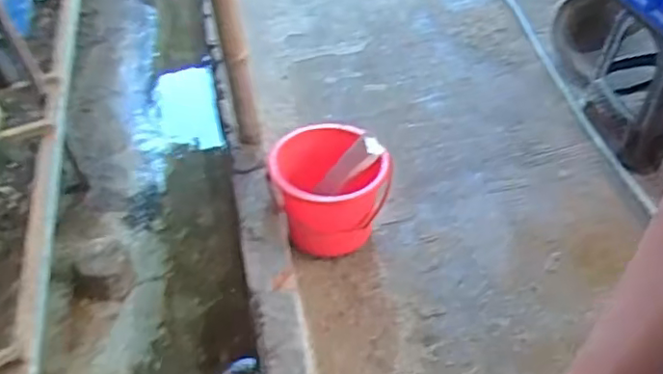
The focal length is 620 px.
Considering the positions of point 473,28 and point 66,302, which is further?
point 473,28

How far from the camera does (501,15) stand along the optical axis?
241.8 cm

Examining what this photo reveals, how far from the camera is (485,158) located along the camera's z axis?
6.261ft

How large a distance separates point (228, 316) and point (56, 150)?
1.965 ft

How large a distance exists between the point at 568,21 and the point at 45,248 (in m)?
1.857

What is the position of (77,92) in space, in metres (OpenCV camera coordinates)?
(-0.903, -0.338, 2.202)

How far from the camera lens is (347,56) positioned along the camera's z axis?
2358 mm

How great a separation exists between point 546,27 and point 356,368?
165.1cm

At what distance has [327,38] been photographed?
2.468 meters

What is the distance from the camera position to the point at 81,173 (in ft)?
6.234

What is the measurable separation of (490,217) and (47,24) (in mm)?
1772

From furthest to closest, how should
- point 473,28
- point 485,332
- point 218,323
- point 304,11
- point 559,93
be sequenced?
point 304,11
point 473,28
point 559,93
point 218,323
point 485,332

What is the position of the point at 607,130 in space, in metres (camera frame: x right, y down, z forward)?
(0.828, -0.169, 1.857)

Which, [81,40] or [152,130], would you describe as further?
[81,40]

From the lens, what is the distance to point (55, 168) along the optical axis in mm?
1469

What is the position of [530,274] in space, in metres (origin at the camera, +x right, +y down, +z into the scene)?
(0.507, 0.222, 1.578)

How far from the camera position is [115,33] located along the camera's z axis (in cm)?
256.0

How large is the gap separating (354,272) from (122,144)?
38.43 inches

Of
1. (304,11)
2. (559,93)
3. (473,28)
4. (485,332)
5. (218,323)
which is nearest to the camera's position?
(485,332)

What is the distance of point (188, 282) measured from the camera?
1.660 metres

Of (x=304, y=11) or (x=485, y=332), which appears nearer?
(x=485, y=332)

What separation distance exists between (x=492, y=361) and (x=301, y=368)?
0.447 metres

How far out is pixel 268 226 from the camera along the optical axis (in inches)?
60.05
